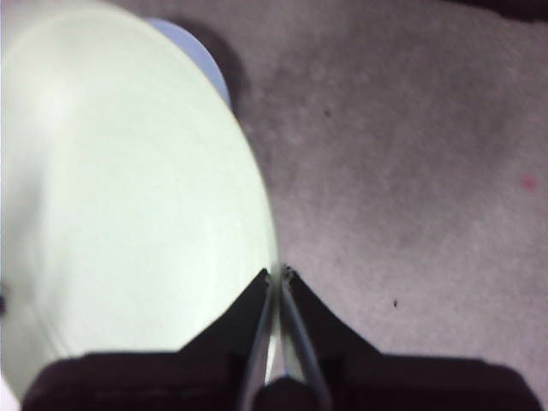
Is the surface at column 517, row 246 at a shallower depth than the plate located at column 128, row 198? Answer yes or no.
No

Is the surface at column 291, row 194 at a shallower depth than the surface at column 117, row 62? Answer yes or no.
No

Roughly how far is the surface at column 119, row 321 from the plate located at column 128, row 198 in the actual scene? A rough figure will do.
6 centimeters

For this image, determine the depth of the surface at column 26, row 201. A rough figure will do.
18 centimeters

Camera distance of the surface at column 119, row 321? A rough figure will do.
18 centimeters

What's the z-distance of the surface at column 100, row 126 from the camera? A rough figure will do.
16 centimeters

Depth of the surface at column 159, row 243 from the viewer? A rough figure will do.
16 centimeters

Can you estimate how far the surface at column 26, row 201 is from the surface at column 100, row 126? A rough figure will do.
5 centimeters

